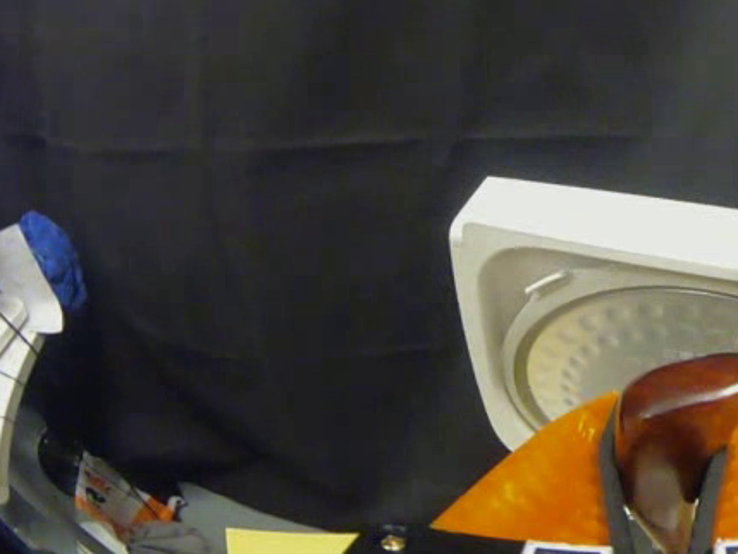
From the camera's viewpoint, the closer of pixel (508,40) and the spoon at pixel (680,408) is the spoon at pixel (680,408).
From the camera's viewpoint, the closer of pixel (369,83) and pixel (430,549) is pixel (430,549).
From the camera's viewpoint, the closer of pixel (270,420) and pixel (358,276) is pixel (358,276).
